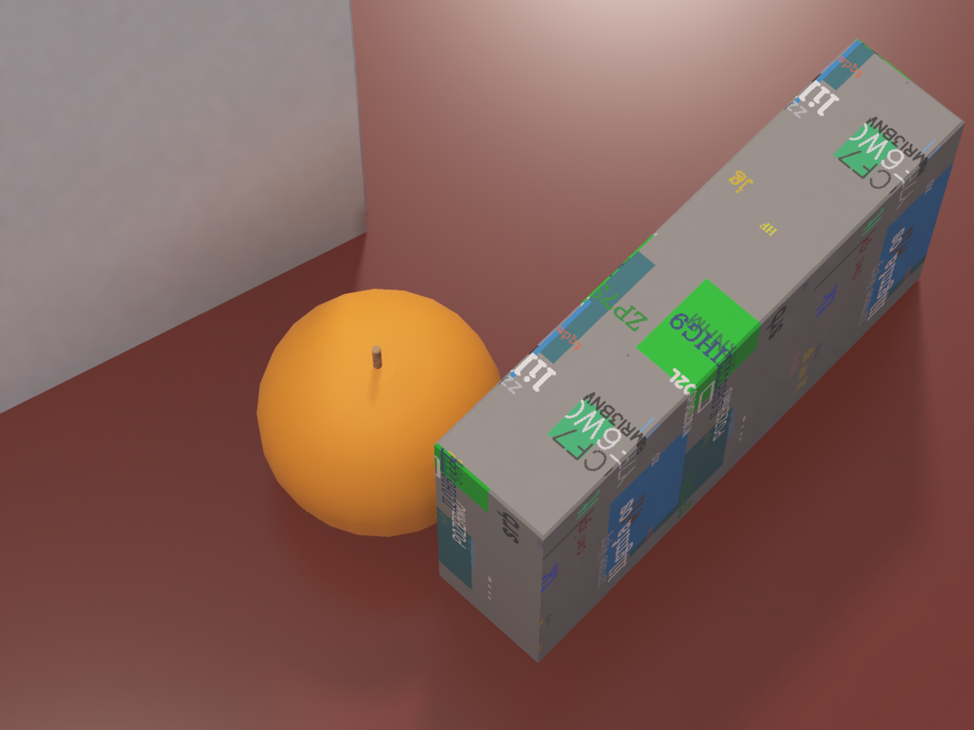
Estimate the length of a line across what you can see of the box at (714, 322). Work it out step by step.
Real size: about 19.5 cm
Opposite edges: (453, 587), (935, 100)
Size in the image = sqrt((935 - 453)^2 + (587 - 100)^2) = 685 px
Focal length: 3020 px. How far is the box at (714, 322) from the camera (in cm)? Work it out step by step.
Depth = focal length * real size / size in the image = 3020 * 19.5 / 685 = 86.0 cm
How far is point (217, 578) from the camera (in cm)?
87.7
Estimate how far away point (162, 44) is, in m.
0.772
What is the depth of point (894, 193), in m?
0.821
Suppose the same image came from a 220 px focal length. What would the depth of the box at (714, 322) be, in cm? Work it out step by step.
Depth = focal length * real size / size in the image = 220 * 19.5 / 685 = 6.3 cm
